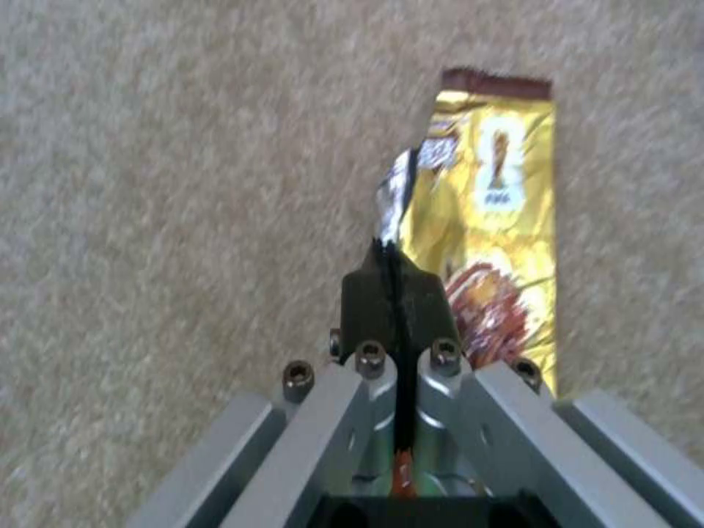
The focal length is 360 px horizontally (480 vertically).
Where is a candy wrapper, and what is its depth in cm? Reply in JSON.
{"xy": [468, 200], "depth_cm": 14.1}
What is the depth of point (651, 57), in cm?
18.9
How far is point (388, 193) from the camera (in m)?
0.148
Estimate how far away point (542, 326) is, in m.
0.135
